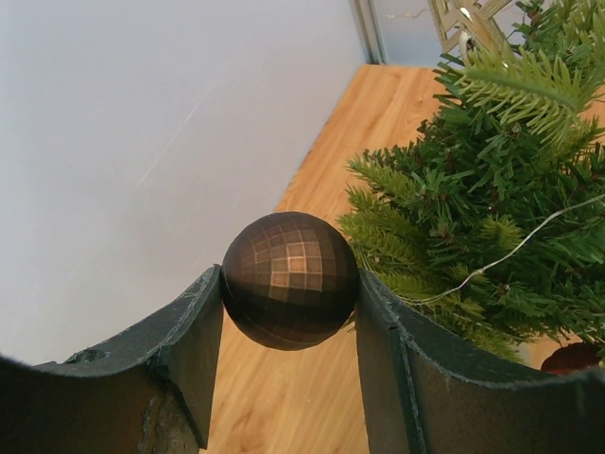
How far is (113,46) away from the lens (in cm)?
41.1

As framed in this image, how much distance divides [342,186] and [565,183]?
499 millimetres

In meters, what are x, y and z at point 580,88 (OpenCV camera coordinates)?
(0.091, -0.045, 0.134)

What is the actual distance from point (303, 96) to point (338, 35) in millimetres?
142

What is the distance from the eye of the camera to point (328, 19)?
2.270 ft

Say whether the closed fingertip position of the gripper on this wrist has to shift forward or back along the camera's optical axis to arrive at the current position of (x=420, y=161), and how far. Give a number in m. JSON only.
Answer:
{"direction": "forward", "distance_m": 0.047}

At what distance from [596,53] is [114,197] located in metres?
0.44

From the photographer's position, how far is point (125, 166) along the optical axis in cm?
45.3

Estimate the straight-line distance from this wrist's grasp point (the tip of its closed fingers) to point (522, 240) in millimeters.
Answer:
94

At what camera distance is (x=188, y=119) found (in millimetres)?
507

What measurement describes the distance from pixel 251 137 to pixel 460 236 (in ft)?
1.56

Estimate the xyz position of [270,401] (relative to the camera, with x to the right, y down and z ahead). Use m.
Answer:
(-0.041, 0.226, 0.524)

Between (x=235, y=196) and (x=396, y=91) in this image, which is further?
(x=396, y=91)

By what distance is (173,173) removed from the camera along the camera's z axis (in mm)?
508

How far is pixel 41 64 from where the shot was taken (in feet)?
1.19

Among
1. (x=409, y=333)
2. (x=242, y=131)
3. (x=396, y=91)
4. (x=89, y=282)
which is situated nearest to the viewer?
(x=409, y=333)

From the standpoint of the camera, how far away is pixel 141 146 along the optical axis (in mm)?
463

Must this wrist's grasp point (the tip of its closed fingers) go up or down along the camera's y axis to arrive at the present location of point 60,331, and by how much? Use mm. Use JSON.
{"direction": "down", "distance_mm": 95}

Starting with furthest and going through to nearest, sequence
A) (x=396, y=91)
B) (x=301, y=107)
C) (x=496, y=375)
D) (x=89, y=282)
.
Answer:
1. (x=396, y=91)
2. (x=301, y=107)
3. (x=89, y=282)
4. (x=496, y=375)

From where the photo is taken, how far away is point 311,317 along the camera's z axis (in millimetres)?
126

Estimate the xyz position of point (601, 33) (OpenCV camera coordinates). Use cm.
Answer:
(9.8, -6.3, 13.5)

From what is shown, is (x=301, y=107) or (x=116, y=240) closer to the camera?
(x=116, y=240)

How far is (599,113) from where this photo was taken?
1.878ft

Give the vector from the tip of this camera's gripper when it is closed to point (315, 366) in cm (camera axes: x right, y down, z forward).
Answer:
(2.0, 16.2, 37.9)

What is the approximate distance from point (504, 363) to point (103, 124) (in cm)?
44.5

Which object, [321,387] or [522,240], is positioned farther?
[321,387]

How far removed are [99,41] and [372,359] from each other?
0.42 metres
